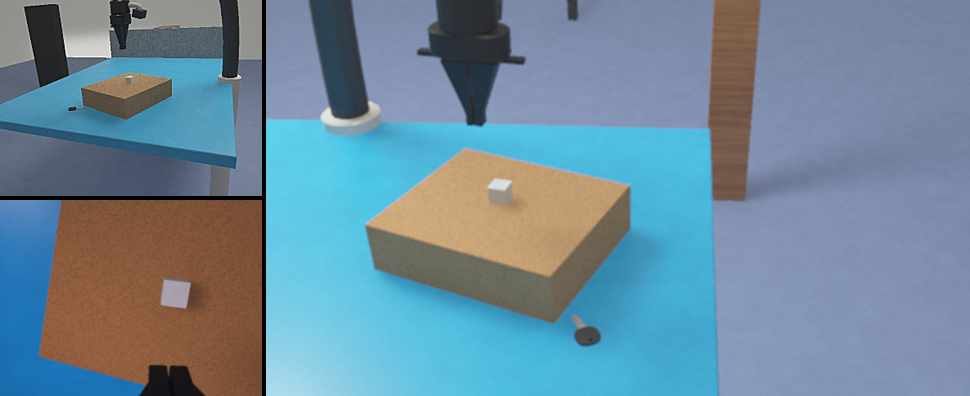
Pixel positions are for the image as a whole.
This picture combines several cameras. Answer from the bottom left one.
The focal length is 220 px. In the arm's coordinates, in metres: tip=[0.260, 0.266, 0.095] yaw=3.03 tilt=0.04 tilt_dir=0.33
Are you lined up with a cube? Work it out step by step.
Cube: at (175, 292)
Spot straight below the gripper: (162, 314)
Error right in the picture: about 0.009 m
Error up in the picture: about 0.025 m
Picture right, in the arm's axes = (cos(yaw), sin(yaw)) = (cos(3.03), sin(3.03)) = (-0.994, 0.111)
Picture up, in the arm's axes = (-sin(yaw), cos(yaw)) = (-0.111, -0.994)
Move = error right * picture right + error up * picture up = 0.009 * (-0.994, 0.111) + 0.025 * (-0.111, -0.994) = (-0.012, -0.024) m
Target = tip + move = (0.260, 0.266) + (-0.012, -0.024) = (0.248, 0.242) m
Length of the move = sqrt((-0.012)^2 + (-0.024)^2) = 0.027 m
Lined up (within 0.02 m)? 0.027 >= 0.02, so no
